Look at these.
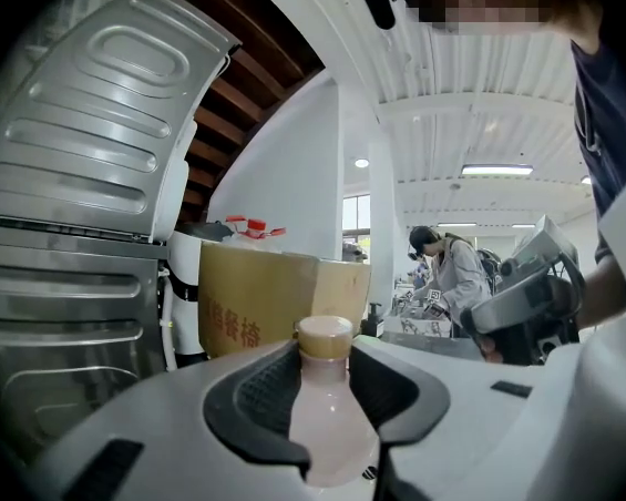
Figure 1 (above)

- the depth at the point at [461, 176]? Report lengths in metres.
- roughly 2.31 m
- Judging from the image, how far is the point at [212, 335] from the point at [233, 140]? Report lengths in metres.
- roughly 1.54 m
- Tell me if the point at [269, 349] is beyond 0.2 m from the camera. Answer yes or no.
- no
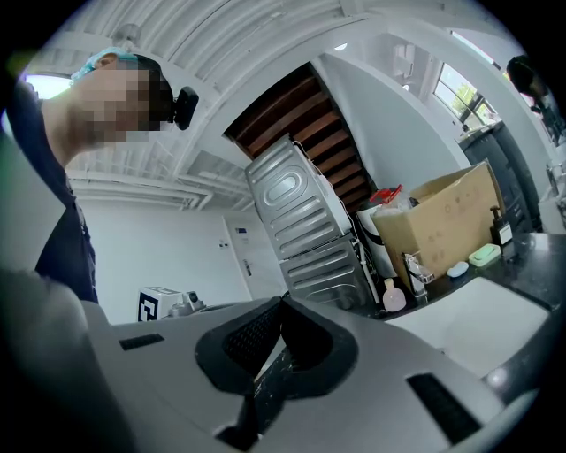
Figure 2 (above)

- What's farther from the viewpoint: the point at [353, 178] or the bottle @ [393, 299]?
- the point at [353, 178]
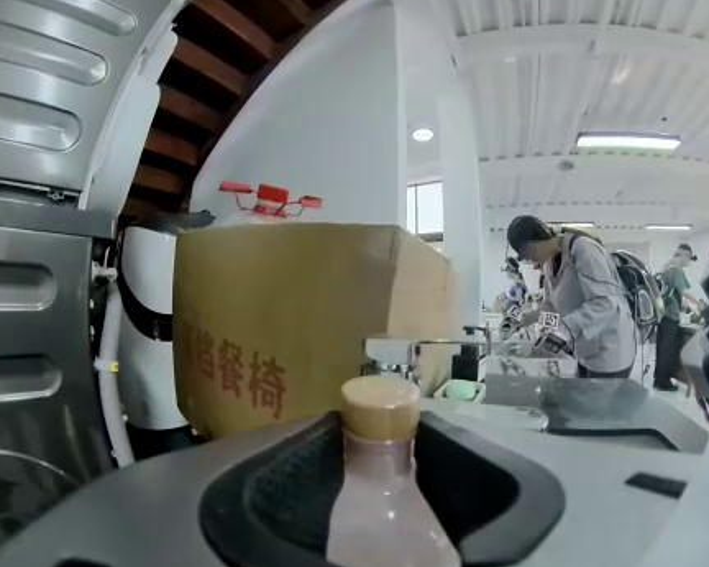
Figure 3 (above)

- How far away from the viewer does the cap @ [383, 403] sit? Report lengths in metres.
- roughly 0.09 m
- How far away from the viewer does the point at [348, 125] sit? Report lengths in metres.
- roughly 1.01 m
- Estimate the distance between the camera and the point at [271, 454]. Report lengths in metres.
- roughly 0.07 m
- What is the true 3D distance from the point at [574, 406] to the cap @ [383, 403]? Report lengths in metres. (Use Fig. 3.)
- roughly 0.50 m
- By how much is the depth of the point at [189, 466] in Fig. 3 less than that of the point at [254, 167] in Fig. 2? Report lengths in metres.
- 0.95 m
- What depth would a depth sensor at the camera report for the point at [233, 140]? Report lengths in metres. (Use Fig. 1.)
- roughly 1.29 m
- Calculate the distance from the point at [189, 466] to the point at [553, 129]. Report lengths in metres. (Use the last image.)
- roughly 3.36 m
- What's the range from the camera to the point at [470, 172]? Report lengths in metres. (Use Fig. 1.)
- roughly 1.70 m
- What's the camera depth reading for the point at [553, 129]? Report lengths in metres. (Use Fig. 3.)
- roughly 1.95 m
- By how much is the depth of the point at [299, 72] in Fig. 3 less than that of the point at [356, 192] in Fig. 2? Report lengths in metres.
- 0.86 m
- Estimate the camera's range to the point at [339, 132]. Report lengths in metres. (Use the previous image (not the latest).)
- roughly 1.44 m
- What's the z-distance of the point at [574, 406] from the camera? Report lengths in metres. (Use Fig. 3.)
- roughly 0.32 m
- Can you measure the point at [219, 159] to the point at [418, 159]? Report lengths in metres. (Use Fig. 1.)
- roughly 2.73 m
